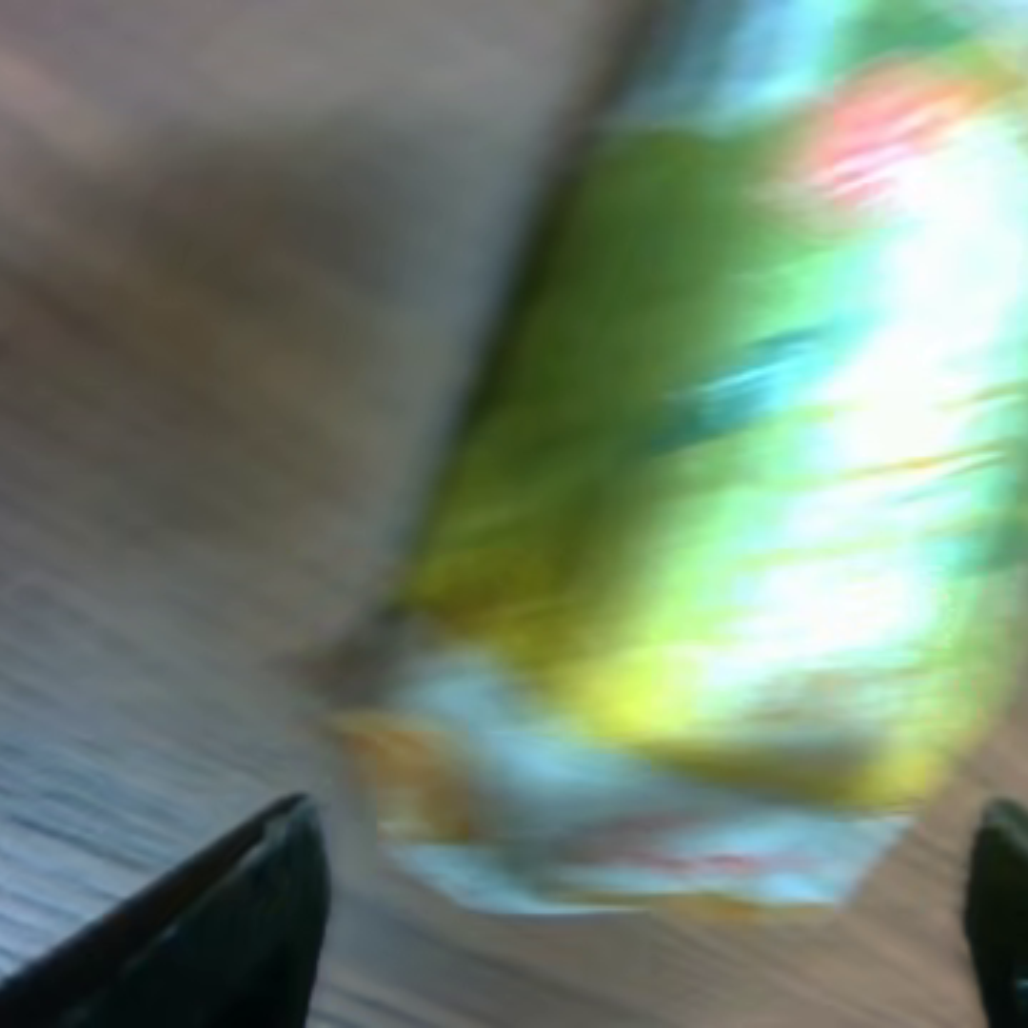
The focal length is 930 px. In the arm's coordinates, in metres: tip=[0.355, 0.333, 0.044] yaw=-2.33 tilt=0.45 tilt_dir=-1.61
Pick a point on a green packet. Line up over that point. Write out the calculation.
Green packet: pixel (598, 780)
Spot straight below the gripper: (587, 776)
Offset right in the picture: about 0.001 m
Offset up in the picture: about -0.001 m
Picture right, in the arm's axes = (cos(yaw), sin(yaw)) = (cos(-2.33), sin(-2.33)) = (-0.688, -0.725)
Picture up, in the arm's axes = (-sin(yaw), cos(yaw)) = (0.725, -0.688)
Move = offset right * picture right + offset up * picture up = 0.001 * (-0.688, -0.725) + (-0.001) * (0.725, -0.688) = (-0.001, 0.000) m
New position = tip + move = (0.355, 0.333) + (-0.001, 0.000) = (0.354, 0.333) m
Length of the move = sqrt((-0.001)^2 + 0.000^2) = 0.001 m
Lined up before moving (within 0.02 m)? 0.001 < 0.02, so yes
